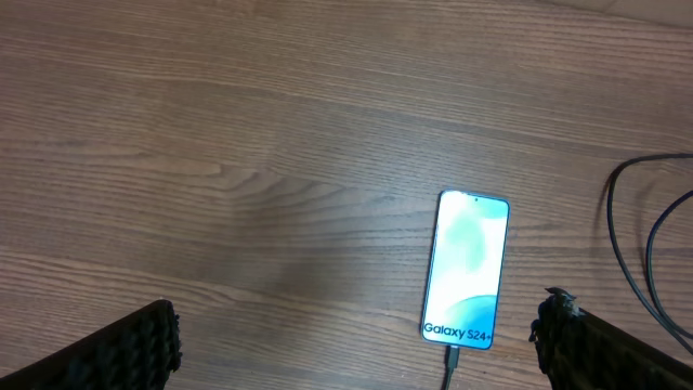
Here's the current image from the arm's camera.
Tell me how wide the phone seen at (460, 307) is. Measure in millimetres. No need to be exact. That'd be about 75 mm.
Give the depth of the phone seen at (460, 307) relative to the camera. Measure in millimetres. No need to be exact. It's roughly 363 mm from the lens.
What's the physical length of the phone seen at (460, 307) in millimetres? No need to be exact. About 157 mm.
